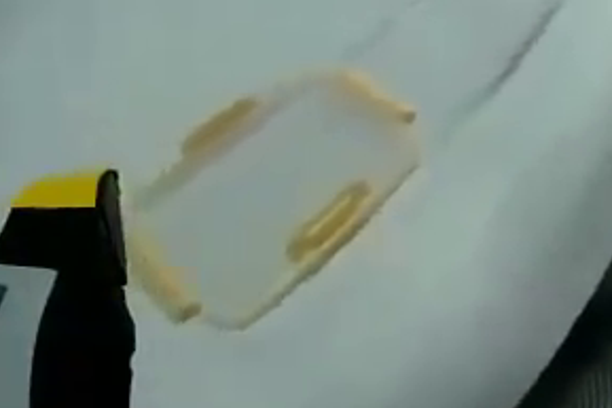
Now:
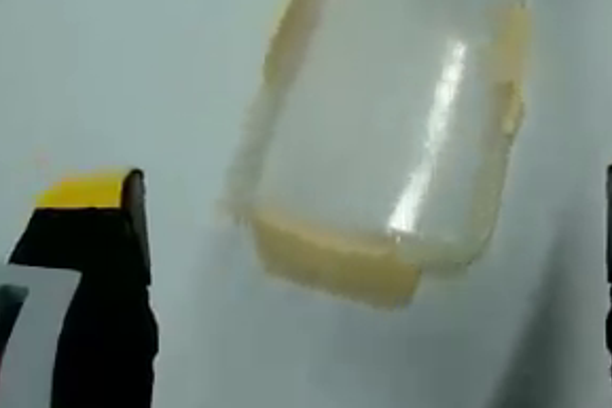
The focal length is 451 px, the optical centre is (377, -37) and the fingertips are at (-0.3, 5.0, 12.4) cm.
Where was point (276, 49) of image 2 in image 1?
[194, 141]
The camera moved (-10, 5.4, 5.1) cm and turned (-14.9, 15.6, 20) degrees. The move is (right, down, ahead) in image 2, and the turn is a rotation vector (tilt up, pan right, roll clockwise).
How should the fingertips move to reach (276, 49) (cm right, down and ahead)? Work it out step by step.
Match in image 1: (194, 141)
Lens distortion: too large to triangulate
Estimated depth ~ 18.6 cm
Right of the camera ~ -4.3 cm
Down from the camera ~ 3.7 cm
Offset = (right, down, depth) - fingertips = (-4.3, 3.7, 18.6) - (-0.3, 5.0, 12.4) = (-4.0, -1.3, 6.2) cm
Would the fingertips close on that exact spot? no
